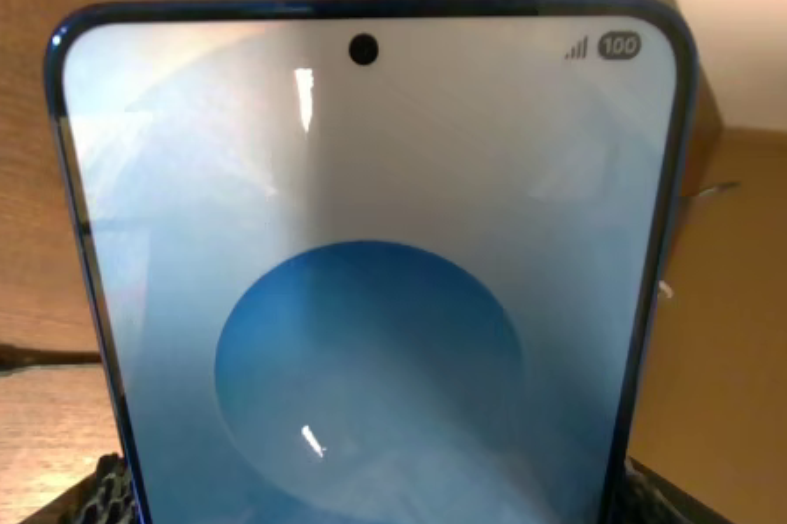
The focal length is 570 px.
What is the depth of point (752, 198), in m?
0.87
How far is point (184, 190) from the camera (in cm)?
7.3
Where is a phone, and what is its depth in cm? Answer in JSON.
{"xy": [370, 172], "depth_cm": 7.2}
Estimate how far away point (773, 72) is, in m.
0.72
